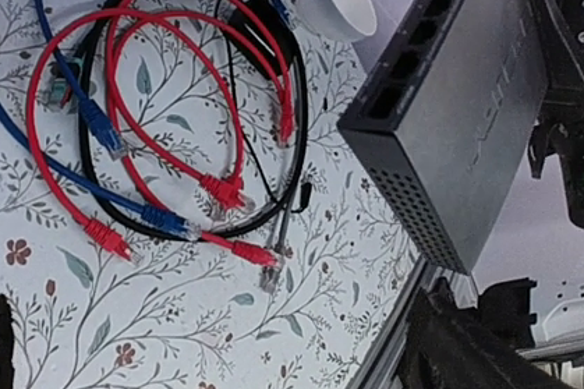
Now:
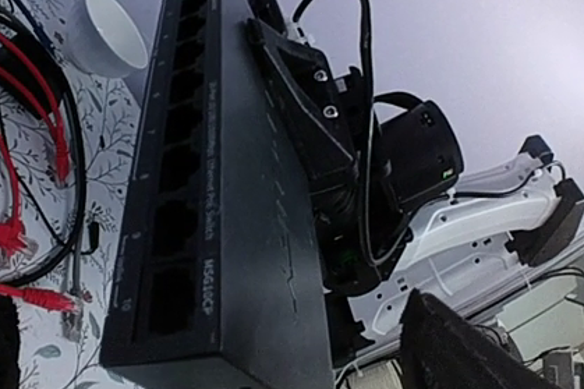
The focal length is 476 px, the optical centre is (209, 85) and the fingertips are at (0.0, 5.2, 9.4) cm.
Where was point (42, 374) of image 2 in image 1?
[233, 318]
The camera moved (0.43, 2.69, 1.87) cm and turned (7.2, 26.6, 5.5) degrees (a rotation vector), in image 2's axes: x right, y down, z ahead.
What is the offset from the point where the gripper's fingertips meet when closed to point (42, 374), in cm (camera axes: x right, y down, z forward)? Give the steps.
Match in image 1: (233, 318)
Lens distortion: too large to triangulate
Depth ≈ 27.2 cm
Right of the camera ≈ -11.5 cm
Down from the camera ≈ 19.9 cm
Offset = (right, down, depth) − fingertips = (-11.5, 19.9, 27.2) − (0.0, 5.2, 9.4) = (-11.5, 14.7, 17.8) cm
Between the fingers? no
